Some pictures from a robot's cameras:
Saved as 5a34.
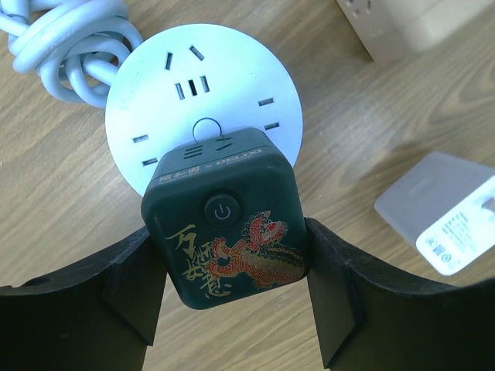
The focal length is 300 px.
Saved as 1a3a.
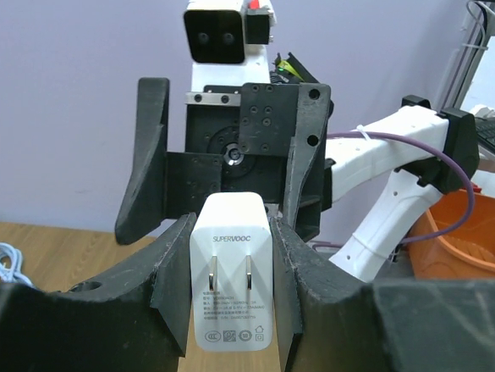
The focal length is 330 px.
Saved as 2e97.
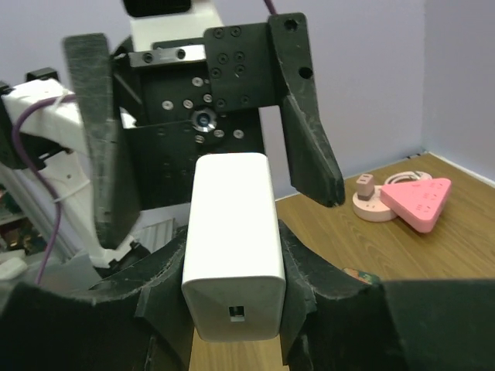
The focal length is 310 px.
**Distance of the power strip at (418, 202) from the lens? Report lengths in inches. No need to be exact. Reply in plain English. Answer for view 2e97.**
About 23 inches.

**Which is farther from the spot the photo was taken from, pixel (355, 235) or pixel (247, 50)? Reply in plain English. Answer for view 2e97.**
I think pixel (355, 235).

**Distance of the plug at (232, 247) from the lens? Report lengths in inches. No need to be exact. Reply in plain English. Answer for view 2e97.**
About 4 inches.

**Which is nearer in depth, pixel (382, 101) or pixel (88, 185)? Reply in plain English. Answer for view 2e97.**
Should be pixel (88, 185).

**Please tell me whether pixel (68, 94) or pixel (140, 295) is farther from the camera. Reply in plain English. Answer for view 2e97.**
It would be pixel (68, 94).

